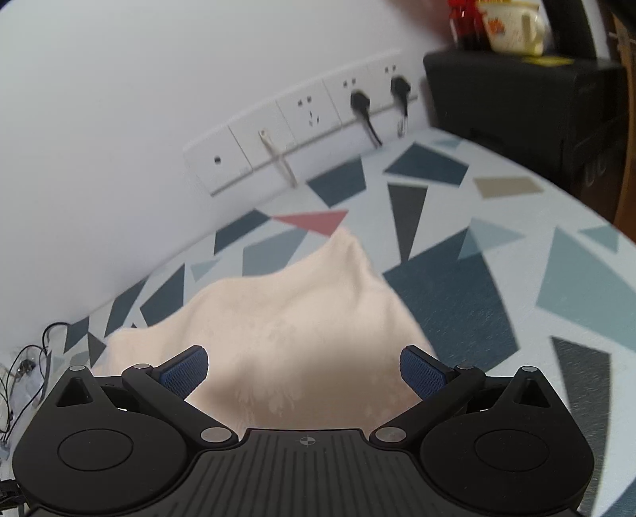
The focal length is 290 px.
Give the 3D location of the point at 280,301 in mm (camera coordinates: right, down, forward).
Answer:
(-25, 23, 304)

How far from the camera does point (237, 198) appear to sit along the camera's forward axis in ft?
1.68

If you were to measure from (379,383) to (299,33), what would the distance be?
505 mm

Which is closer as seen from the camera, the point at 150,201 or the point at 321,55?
the point at 321,55

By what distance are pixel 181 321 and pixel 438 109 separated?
0.54m

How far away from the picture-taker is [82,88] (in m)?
0.32

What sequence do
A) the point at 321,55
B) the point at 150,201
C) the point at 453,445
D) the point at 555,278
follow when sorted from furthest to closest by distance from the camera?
the point at 150,201 → the point at 321,55 → the point at 555,278 → the point at 453,445

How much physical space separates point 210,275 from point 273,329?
0.20 meters

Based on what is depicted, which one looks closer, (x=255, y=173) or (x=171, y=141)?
(x=171, y=141)

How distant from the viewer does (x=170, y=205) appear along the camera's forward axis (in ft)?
1.60

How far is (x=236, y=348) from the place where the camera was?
267 millimetres

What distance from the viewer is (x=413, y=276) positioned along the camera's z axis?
0.28 metres

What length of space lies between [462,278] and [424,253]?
0.05m

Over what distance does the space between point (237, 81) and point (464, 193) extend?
0.38m

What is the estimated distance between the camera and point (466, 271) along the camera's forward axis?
0.26 metres

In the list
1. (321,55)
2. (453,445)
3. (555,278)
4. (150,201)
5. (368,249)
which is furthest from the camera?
(150,201)

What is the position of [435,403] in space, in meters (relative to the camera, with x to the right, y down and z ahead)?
(0.035, 0.033, 0.069)

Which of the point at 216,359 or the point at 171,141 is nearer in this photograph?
the point at 216,359

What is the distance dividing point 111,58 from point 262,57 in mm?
256

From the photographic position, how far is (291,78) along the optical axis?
41.2cm

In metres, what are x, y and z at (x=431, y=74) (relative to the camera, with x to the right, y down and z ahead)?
(0.218, -0.352, 0.397)

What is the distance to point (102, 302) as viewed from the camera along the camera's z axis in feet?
1.83

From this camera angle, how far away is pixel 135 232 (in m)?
0.50
